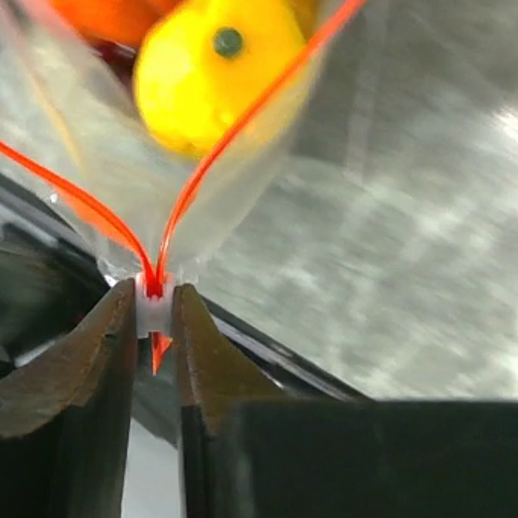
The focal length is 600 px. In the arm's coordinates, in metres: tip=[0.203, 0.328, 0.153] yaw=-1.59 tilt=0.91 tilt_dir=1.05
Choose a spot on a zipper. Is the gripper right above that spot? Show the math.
Zipper: at (152, 280)
Going straight down, the gripper lands at: (437, 158)
Error right in the image ~ 0.004 m
Error up in the image ~ 0.007 m, after correcting for the viewing angle (in raw pixels, the point is below the landing spot)
Image right, in the arm's axes = (cos(yaw), sin(yaw)) = (cos(-1.59), sin(-1.59)) = (-0.019, -1.000)
Image up, in the arm's axes = (-sin(yaw), cos(yaw)) = (1.000, -0.019)
Move = error right * image right + error up * image up = 0.004 * (-0.019, -1.000) + 0.007 * (1.000, -0.019) = (0.007, -0.004) m
Target = tip + move = (0.203, 0.328) + (0.007, -0.004) = (0.210, 0.324) m
Length of the move = sqrt(0.007**2 + (-0.004)**2) = 0.008 m
Lined up (within 0.02 m)? 0.008 < 0.02, so yes
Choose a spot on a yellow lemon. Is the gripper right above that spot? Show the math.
Yellow lemon: at (212, 68)
Going straight down, the gripper lands at: (437, 158)
Error right in the image ~ -0.028 m
Error up in the image ~ 0.044 m
Image right, in the arm's axes = (cos(yaw), sin(yaw)) = (cos(-1.59), sin(-1.59)) = (-0.019, -1.000)
Image up, in the arm's axes = (-sin(yaw), cos(yaw)) = (1.000, -0.019)
Move = error right * image right + error up * image up = -0.028 * (-0.019, -1.000) + 0.044 * (1.000, -0.019) = (0.045, 0.027) m
Target = tip + move = (0.203, 0.328) + (0.045, 0.027) = (0.248, 0.355) m
Length of the move = sqrt(0.045**2 + 0.027**2) = 0.052 m
Lined up (within 0.02 m)? 0.052 >= 0.02, so no
